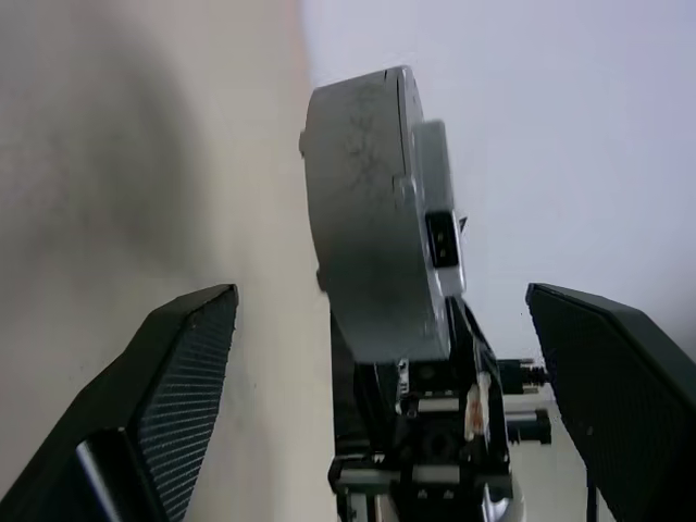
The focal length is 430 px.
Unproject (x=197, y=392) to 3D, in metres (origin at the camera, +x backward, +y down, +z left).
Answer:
(-0.078, 0.024, 0.027)

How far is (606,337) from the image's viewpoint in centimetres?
7.2

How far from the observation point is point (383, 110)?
94 millimetres

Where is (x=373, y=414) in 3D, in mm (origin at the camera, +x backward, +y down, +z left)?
(-166, 60, -10)

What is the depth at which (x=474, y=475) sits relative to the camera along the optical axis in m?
0.148

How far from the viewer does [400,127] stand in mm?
92

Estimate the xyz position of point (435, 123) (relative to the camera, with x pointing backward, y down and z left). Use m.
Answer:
(-0.101, -0.032, -0.021)

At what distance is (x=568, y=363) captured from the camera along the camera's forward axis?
0.085 meters

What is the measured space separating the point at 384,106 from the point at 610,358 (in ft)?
0.218

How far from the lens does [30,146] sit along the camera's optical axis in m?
0.130

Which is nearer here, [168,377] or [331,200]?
[168,377]

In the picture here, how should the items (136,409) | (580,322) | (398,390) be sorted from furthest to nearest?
(398,390) → (580,322) → (136,409)

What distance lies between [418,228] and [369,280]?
0.054 ft

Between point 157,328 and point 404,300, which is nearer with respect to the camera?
point 157,328

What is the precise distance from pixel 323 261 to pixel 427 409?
0.097 meters

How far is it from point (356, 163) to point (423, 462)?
0.118m

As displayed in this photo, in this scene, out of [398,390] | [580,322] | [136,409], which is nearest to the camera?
[136,409]

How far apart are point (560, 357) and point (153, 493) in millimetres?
79

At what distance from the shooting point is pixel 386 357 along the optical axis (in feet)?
0.356

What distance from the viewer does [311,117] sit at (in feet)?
0.329

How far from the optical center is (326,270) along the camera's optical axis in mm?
98

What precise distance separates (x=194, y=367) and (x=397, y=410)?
4.48 inches

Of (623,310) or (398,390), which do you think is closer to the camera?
(623,310)
